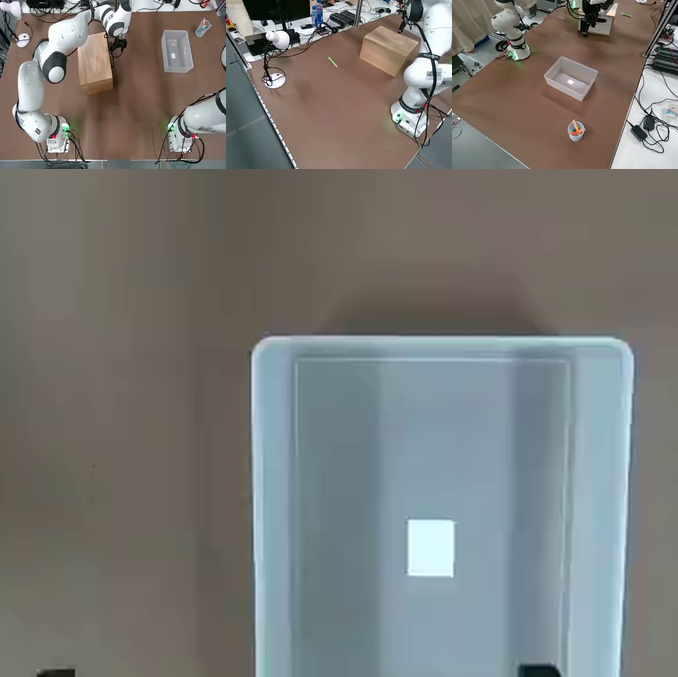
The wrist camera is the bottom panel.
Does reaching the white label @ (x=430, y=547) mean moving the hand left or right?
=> right
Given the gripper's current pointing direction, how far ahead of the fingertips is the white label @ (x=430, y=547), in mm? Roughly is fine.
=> 418
